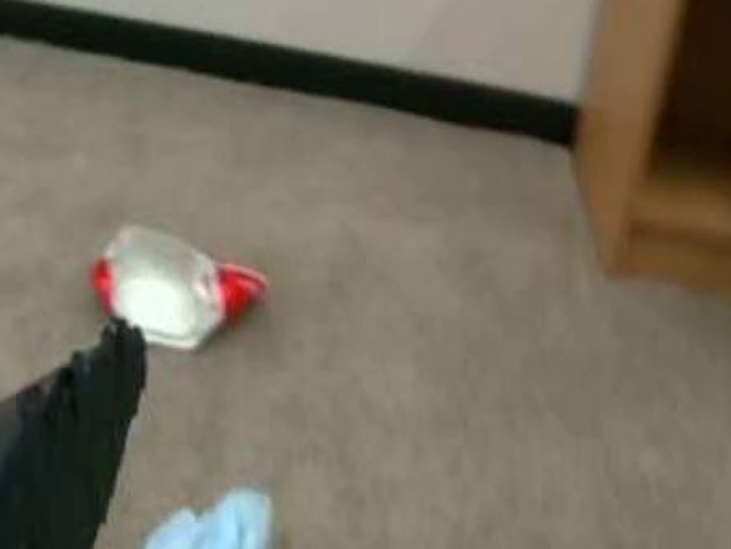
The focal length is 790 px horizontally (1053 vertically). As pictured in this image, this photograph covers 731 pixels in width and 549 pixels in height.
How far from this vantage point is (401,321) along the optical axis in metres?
0.817

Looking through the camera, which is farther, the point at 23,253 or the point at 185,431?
the point at 23,253

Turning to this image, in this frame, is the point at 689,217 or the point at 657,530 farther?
the point at 689,217

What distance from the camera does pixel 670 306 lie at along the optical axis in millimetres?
896

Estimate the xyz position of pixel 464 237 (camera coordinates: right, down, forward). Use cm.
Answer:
(12.2, -3.3, 96.4)

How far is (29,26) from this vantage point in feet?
4.058

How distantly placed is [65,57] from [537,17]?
27.37 inches

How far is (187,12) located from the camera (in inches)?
47.76

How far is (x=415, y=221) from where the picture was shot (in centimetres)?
97.7

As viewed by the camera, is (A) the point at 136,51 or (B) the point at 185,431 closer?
(B) the point at 185,431

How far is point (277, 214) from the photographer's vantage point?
3.115 feet

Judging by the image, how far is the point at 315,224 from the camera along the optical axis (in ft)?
3.109

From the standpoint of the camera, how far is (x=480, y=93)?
120.1cm

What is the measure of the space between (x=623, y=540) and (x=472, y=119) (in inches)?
26.84

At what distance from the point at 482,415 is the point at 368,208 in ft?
1.079

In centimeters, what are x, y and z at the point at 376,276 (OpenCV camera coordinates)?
(1.4, 0.3, 88.0)

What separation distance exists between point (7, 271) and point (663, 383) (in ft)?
2.176

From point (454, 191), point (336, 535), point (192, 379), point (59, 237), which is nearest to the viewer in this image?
point (336, 535)

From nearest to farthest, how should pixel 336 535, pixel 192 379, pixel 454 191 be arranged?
pixel 336 535 < pixel 192 379 < pixel 454 191

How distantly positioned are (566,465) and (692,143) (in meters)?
0.543

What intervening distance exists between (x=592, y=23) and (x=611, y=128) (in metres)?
0.212

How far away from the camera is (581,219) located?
1.037 m

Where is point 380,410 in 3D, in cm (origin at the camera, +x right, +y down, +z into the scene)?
(1.4, 9.3, 71.4)
